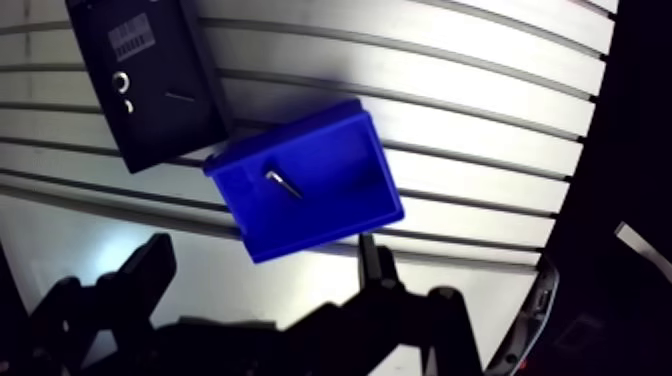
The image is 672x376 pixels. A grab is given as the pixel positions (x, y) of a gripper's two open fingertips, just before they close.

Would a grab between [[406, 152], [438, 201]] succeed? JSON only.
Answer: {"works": false, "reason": "misses"}

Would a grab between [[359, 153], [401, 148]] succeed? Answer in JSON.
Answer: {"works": true}

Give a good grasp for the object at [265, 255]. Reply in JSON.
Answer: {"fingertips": [[310, 98], [330, 144]]}

